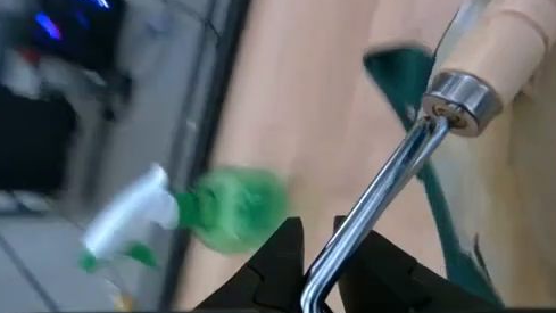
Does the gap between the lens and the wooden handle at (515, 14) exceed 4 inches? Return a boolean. False
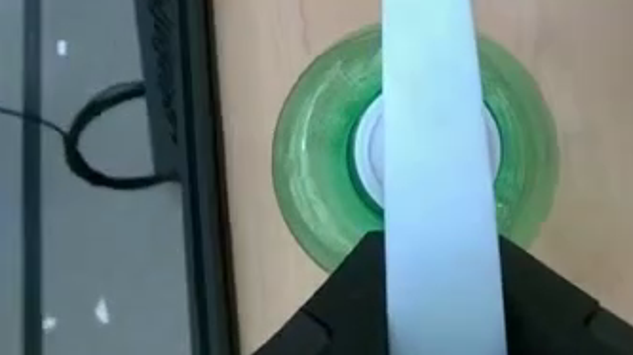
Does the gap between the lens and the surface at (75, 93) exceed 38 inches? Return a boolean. True
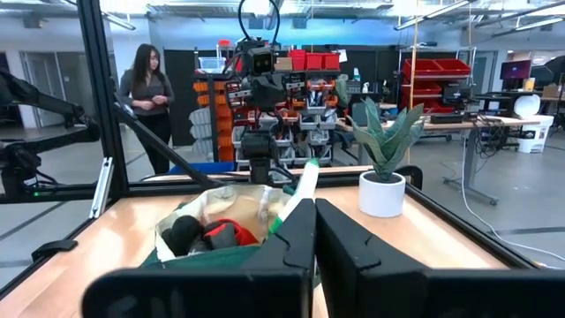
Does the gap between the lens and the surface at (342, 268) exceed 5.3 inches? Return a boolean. False
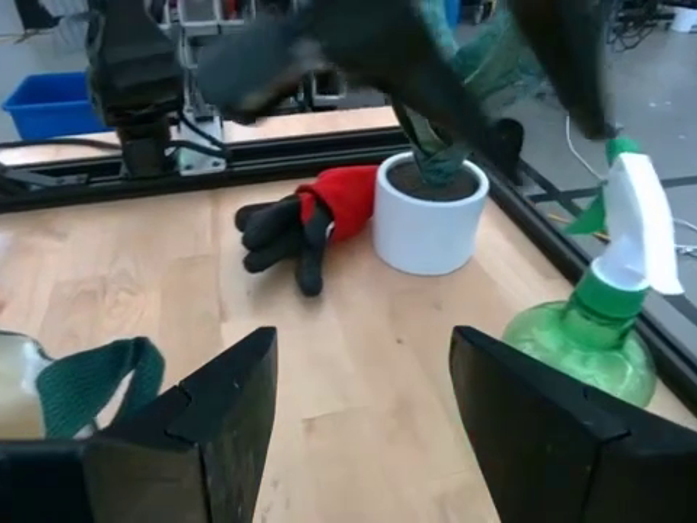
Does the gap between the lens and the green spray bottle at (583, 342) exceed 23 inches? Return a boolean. False
